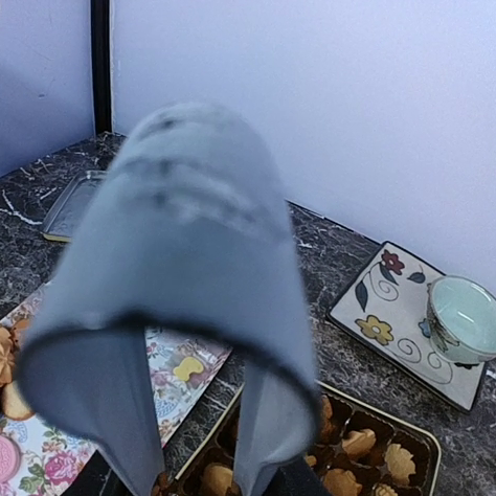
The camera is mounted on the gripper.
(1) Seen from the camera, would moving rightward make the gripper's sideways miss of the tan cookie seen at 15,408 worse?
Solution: yes
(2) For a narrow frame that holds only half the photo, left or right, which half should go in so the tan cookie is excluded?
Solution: right
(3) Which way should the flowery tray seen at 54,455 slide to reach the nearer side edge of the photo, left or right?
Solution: left
